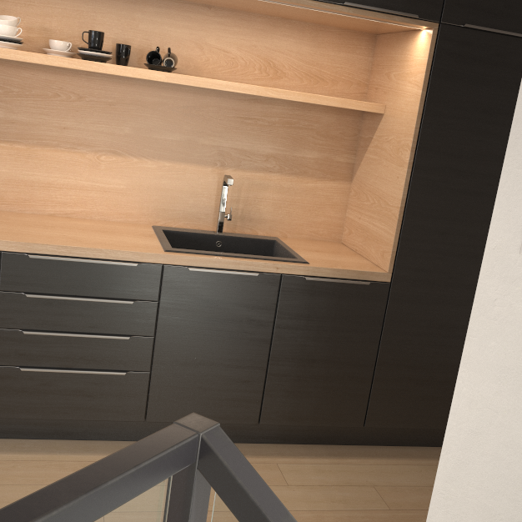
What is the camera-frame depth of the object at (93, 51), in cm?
312.2
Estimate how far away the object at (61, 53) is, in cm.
317.1
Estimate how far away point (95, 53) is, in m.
3.111
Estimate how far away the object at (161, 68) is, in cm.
322.4
